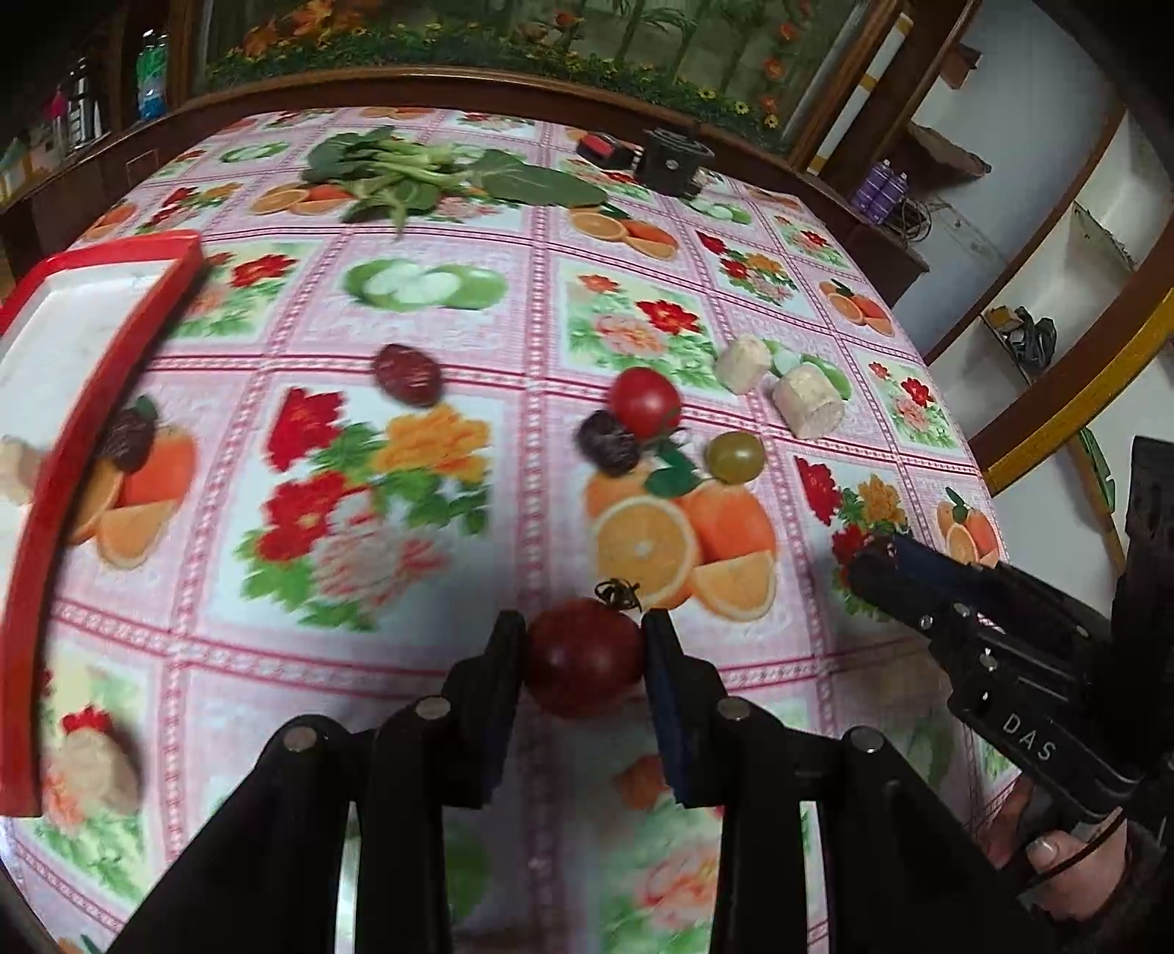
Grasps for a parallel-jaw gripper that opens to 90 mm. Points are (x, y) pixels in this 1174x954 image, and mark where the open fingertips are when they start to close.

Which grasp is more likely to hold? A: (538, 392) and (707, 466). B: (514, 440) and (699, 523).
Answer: A

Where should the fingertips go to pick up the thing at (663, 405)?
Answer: [[573, 393], [675, 473]]

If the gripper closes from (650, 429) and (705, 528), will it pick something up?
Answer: No

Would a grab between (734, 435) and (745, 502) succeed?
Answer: Yes

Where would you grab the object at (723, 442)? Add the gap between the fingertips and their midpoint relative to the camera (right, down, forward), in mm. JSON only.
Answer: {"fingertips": [[723, 429], [734, 503]], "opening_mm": 40, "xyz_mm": [66, -18, 192]}

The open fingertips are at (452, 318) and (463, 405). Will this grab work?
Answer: No

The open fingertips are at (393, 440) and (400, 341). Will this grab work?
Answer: Yes

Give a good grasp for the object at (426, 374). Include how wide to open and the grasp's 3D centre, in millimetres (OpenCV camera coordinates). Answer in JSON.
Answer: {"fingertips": [[368, 365], [453, 405]], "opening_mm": 42, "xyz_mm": [-68, -48, 164]}

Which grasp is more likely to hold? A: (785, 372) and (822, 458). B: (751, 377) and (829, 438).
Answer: A

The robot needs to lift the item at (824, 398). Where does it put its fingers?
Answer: [[772, 364], [816, 462]]

